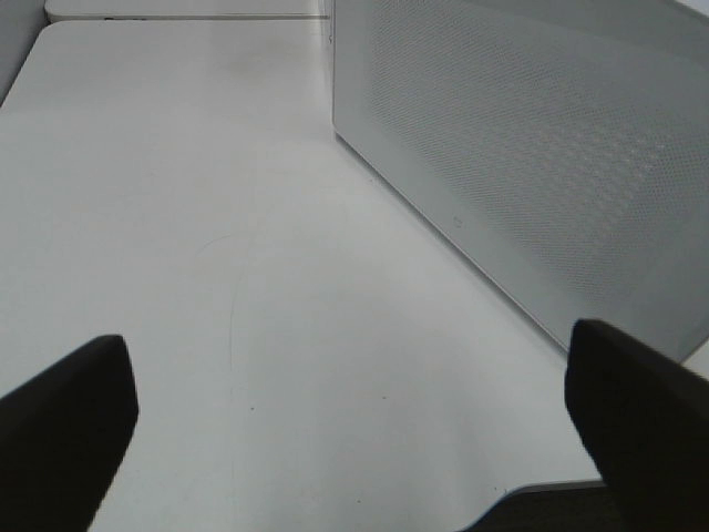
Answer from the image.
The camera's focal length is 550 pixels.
From the camera, how far is the surface at column 622, row 98 in centimeters?
26.9 cm.

Estimate depth: the surface at column 312, row 81. Report lengths in centimeters.
61.5 cm.

Going by depth from the camera, is the surface at column 461, row 207 the nearer one relative to the surface at column 19, row 464? Write 1 for yes and 0 for no.
0

What is the true 3D distance from the surface at column 517, row 299 to the surface at column 263, row 153 in centimeters?
27.7 cm.

